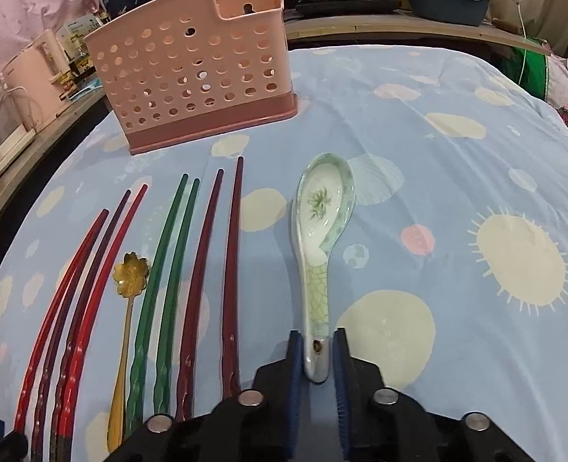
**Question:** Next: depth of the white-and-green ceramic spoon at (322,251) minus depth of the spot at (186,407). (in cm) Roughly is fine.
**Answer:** 4 cm

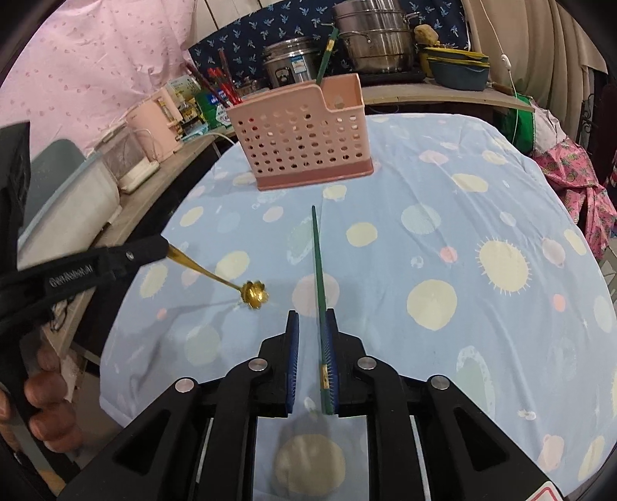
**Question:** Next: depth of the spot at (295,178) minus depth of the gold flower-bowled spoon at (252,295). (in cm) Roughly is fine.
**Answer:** 12 cm

